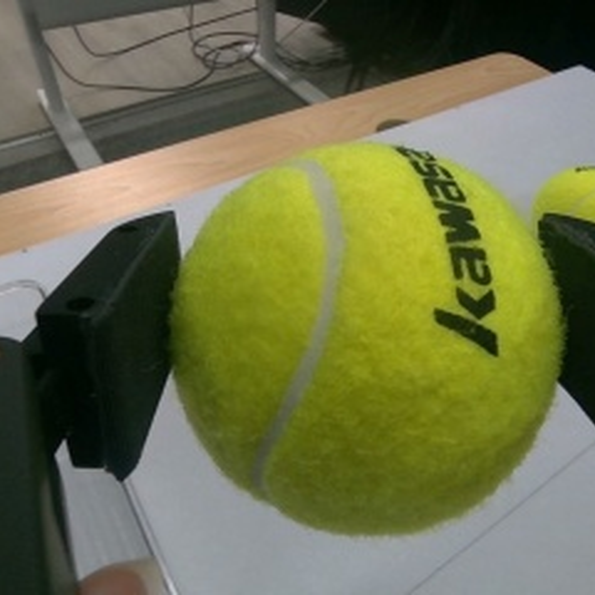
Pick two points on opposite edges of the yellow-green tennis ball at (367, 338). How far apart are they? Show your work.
Actual span ≈ 5.6 cm
Endpoints: (172, 338), (561, 338)
Span in pixels = 561 − 172 = 389 px
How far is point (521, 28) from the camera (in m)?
1.366
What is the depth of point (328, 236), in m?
0.063
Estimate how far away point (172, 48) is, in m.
2.089
